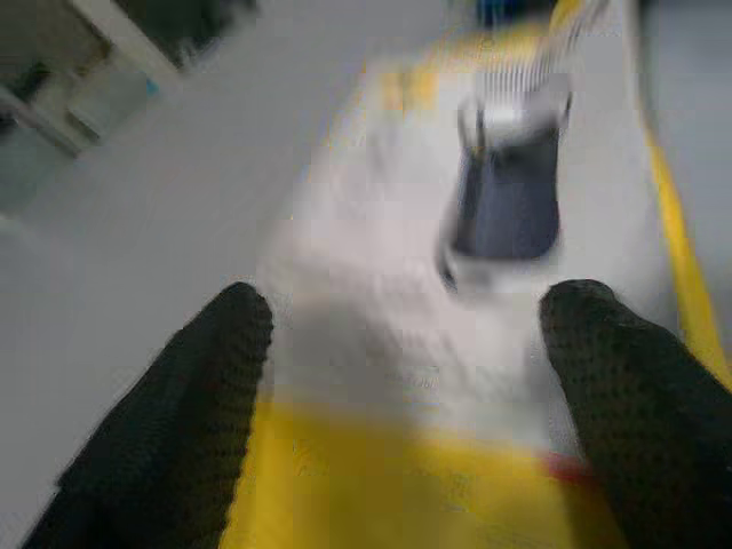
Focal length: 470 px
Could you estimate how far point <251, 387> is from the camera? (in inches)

3.5 in

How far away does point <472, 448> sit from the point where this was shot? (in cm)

9.9 cm

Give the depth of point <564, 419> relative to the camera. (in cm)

9.7 cm

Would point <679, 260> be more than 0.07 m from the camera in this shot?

yes

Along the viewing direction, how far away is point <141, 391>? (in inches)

2.7 in

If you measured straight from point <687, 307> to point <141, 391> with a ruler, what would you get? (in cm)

11.1 cm

